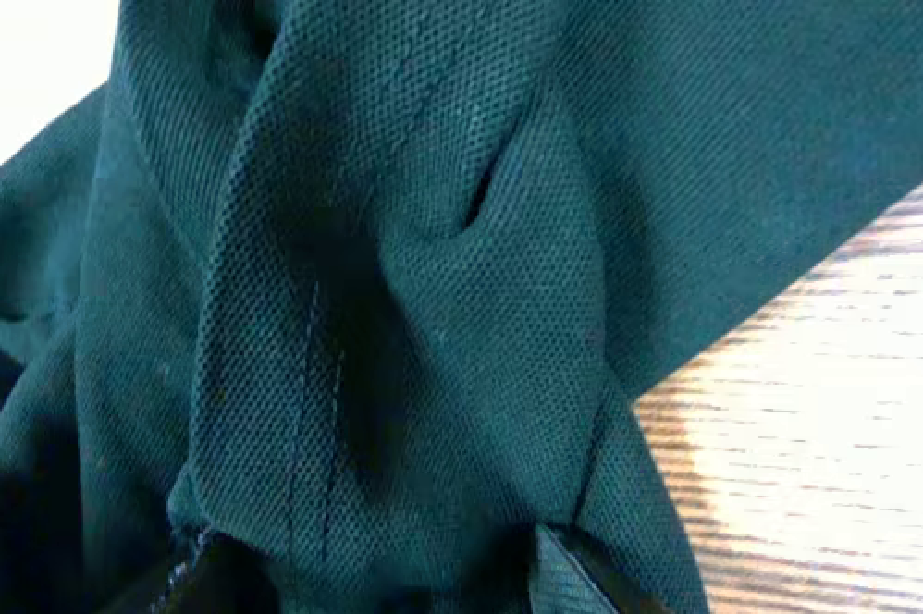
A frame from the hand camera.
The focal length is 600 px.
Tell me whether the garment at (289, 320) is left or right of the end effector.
Going by the photo, left.
